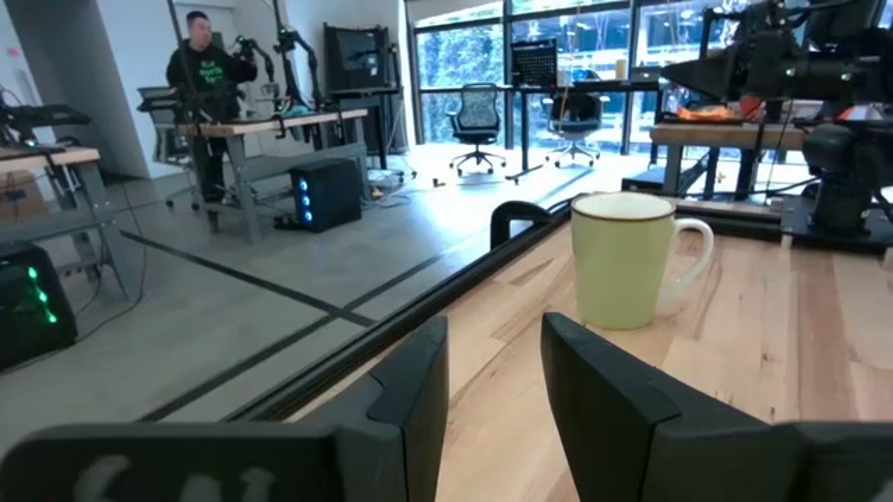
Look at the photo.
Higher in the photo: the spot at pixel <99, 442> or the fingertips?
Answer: The fingertips
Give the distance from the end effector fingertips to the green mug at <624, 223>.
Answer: Approx. 322mm
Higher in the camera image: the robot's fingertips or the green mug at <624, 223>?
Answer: The green mug at <624, 223>
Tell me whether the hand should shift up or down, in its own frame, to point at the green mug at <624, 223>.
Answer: Down
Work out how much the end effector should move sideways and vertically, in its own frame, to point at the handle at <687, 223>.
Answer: Right by 239mm, down by 76mm
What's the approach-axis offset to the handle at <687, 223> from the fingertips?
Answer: Approx. 365mm
